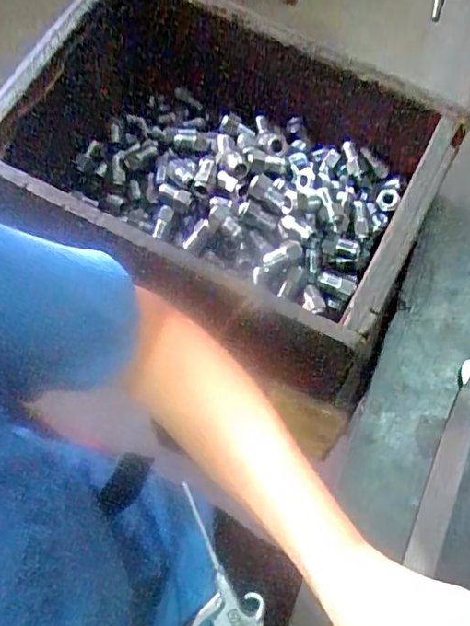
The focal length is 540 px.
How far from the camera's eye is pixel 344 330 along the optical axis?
409 mm

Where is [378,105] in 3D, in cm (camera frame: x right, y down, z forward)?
(13.3, -18.9, 53.5)

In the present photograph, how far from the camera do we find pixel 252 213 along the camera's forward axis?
0.475m

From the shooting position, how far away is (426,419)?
1.475ft

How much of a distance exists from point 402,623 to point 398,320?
329mm

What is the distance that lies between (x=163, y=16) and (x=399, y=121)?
0.268m

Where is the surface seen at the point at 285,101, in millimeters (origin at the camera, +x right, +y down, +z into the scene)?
(52, -213, 598)

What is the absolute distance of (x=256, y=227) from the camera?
47.9 centimetres

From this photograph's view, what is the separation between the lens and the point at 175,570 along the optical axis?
47.7 cm

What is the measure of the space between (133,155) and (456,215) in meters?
0.321

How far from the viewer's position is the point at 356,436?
0.445 m

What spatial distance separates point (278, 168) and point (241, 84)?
0.574ft

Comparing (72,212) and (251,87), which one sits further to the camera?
(251,87)

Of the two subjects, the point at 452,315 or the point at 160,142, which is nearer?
the point at 452,315

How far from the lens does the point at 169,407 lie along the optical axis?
32.9 cm

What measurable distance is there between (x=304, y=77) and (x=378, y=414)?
1.074 feet

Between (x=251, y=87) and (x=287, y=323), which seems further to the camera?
(x=251, y=87)

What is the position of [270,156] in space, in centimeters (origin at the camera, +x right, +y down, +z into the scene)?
(3.1, -13.0, 48.7)

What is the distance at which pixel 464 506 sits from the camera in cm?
41.4

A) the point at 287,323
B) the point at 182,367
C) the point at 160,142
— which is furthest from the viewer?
the point at 160,142

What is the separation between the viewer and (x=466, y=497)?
41.6 centimetres

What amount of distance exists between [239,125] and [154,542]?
0.389 m

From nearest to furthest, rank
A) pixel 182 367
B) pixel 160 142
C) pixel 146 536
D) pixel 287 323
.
pixel 182 367
pixel 287 323
pixel 146 536
pixel 160 142
